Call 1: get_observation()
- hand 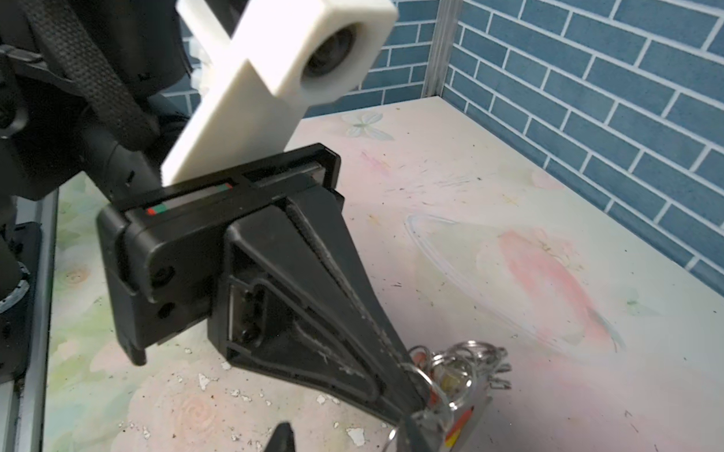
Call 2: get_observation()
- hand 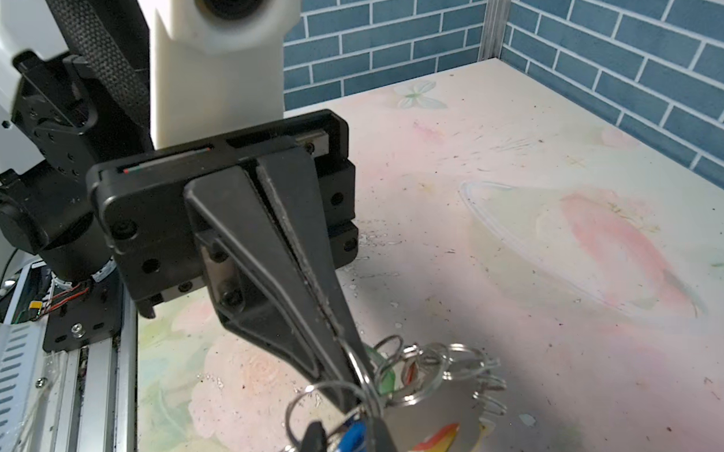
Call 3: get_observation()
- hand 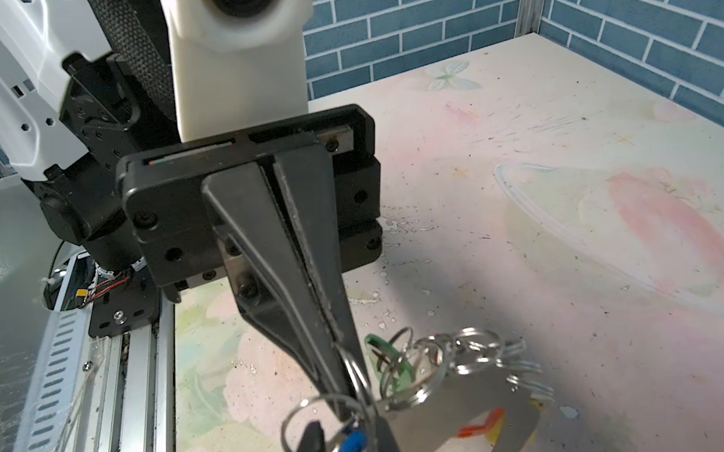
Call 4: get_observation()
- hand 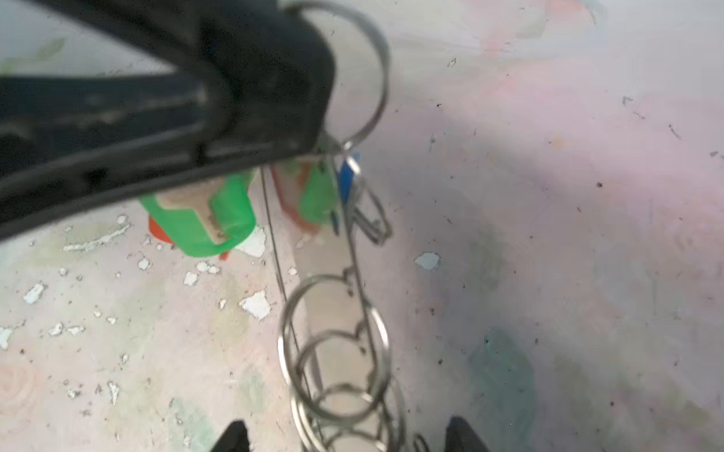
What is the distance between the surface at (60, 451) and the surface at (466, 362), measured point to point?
about 20 cm

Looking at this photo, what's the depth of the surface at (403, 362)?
about 19 cm

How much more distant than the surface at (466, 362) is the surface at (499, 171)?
about 4 cm

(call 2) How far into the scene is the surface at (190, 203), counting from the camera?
about 12 cm

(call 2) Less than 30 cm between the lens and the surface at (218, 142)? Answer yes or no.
yes

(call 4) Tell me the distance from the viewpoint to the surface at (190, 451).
about 18 cm

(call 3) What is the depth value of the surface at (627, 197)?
about 46 cm

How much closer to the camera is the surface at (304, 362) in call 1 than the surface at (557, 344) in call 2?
24 cm

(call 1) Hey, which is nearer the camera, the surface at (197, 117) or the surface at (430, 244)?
the surface at (197, 117)

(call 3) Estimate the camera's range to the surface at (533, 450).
about 30 cm

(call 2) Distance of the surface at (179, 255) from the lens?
about 13 cm

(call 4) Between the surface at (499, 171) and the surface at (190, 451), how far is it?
about 21 cm

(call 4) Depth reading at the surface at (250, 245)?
about 22 cm

